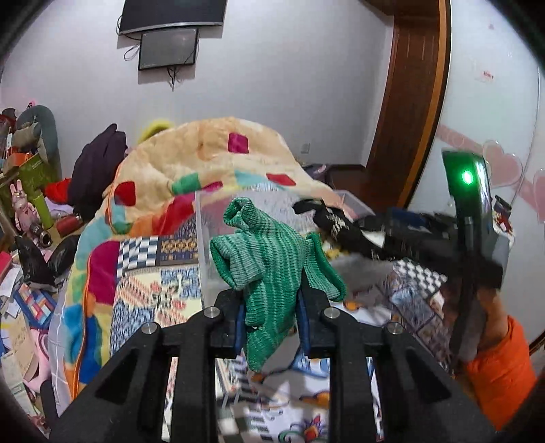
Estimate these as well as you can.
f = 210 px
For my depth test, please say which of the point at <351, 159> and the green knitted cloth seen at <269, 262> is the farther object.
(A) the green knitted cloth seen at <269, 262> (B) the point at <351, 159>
B

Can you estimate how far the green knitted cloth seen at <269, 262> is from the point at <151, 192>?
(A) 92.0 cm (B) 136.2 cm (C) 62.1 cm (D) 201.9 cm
C

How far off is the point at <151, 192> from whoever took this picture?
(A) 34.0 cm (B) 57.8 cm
B

